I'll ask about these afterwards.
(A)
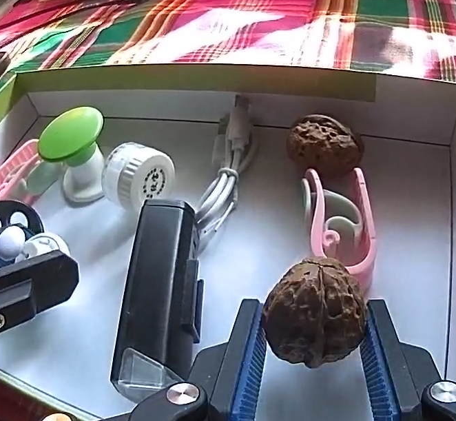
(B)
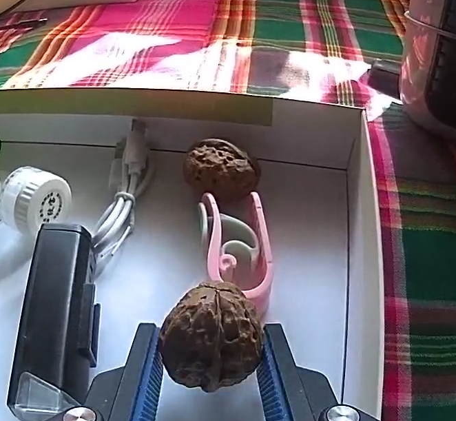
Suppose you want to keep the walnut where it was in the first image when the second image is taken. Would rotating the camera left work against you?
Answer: no
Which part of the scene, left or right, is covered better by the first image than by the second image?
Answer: left
